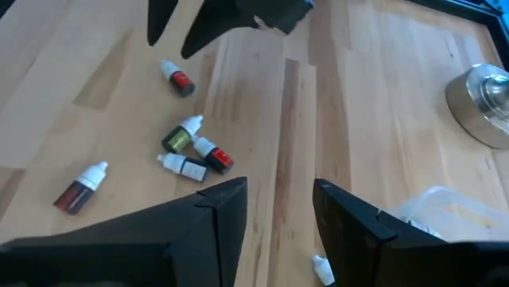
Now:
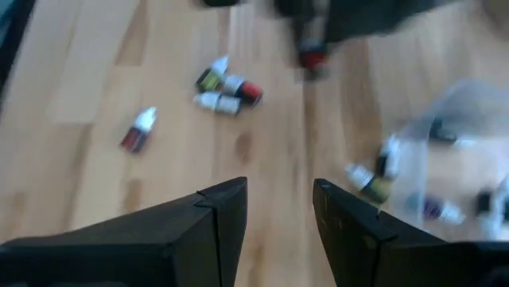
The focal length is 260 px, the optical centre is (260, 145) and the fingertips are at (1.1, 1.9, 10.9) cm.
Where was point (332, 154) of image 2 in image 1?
[300, 241]
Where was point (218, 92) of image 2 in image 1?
[184, 155]
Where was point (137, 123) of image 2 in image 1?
[82, 178]
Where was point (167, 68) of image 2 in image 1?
[133, 118]
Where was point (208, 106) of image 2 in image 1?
[172, 168]
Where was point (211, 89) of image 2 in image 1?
[178, 151]
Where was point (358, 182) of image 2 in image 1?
[324, 277]
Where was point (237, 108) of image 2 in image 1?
[203, 176]
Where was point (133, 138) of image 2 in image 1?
[73, 195]
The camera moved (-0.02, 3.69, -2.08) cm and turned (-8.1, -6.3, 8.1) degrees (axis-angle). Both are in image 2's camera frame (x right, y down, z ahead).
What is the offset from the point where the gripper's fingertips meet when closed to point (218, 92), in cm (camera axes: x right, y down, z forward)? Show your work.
Same point in image 1: (184, 155)
Lens distortion: small
With the camera's turn undone = (184, 155) rotated by (8.1, 6.3, -8.1) degrees = (214, 127)
Disparity in y = 127 − 92 = 35 px
Pixels from centre = 127 − 145 = -18 px
Depth = (focal length × move down − pixels from centre × move ahead) ÷ disparity = (260 × 3.69 − (-18) × (-2.08)) ÷ 35 = (959.4 − 37.44) ÷ 35 = 921.96 ÷ 35 = 26.3 cm
Right of the camera = (x − centre x) × depth ÷ focal length = (218 − 260) × 26.3 ÷ 260 = -4.2 cm
Down from the camera = (y − centre y) × depth ÷ focal length = (92 − 145) × 26.3 ÷ 260 = -5.4 cm
Offset = (right, down, depth) − fingertips = (-4.2, -5.4, 26.3) − (1.1, 1.9, 10.9) = (-5.3, -7.3, 15.4) cm
Is that point where the fingertips would close? no
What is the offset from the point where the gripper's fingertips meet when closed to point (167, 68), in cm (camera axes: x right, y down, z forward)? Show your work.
Same point in image 1: (133, 118)
Lens distortion: small
With the camera's turn undone = (133, 118) rotated by (8.1, 6.3, -8.1) degrees = (160, 98)
Disparity in y = 98 − 68 = 30 px
Pixels from centre = 98 − 145 = -47 px
Depth = (focal length × move down − pixels from centre × move ahead) ÷ disparity = (260 × 3.69 − (-47) × (-2.08)) ÷ 30 = (959.4 − 97.76) ÷ 30 = 861.64 ÷ 30 = 28.7 cm
Right of the camera = (x − centre x) × depth ÷ focal length = (167 − 260) × 28.7 ÷ 260 = -10.3 cm
Down from the camera = (y − centre y) × depth ÷ focal length = (68 − 145) × 28.7 ÷ 260 = -8.5 cm
Offset = (right, down, depth) − fingertips = (-10.3, -8.5, 28.7) − (1.1, 1.9, 10.9) = (-11.4, -10.4, 17.8) cm
Is that point where the fingertips would close? no
